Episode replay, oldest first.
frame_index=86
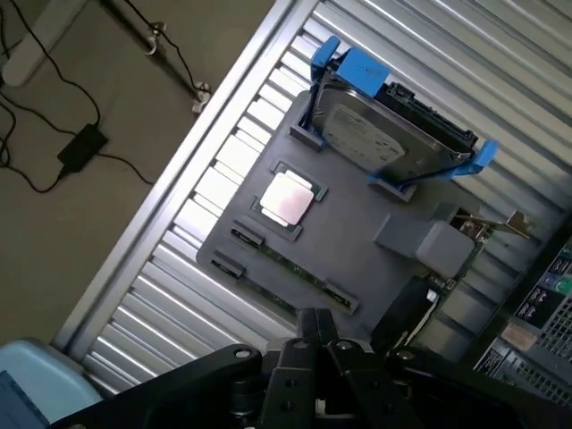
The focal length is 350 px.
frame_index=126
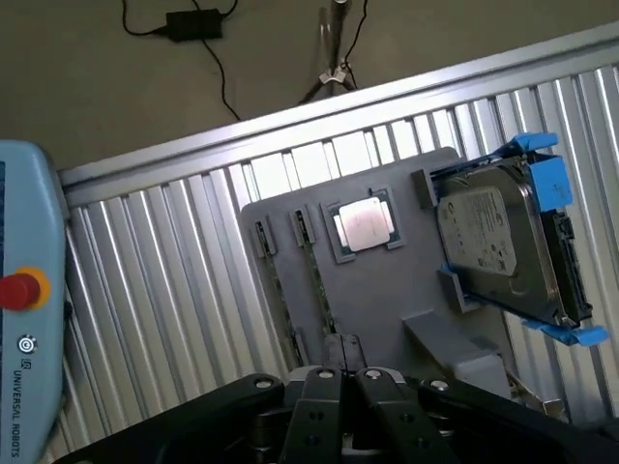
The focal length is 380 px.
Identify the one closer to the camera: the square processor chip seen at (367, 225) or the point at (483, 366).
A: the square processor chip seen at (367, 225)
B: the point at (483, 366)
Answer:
B
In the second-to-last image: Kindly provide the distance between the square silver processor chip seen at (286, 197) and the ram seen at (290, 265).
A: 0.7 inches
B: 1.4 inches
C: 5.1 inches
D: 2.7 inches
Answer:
D
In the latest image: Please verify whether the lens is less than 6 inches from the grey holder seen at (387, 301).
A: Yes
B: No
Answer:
B
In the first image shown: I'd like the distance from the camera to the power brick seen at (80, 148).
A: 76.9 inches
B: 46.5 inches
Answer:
B
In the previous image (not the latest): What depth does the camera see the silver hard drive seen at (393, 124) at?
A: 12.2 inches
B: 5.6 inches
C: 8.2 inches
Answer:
C
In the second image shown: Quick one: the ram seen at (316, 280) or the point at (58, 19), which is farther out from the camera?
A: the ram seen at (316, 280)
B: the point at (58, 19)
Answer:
B
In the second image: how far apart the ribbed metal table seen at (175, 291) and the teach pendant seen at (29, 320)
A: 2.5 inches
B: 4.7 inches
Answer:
B
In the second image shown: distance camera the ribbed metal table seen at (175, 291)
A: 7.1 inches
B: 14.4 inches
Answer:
B
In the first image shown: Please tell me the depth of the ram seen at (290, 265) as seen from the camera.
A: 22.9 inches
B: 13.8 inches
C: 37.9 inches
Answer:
B
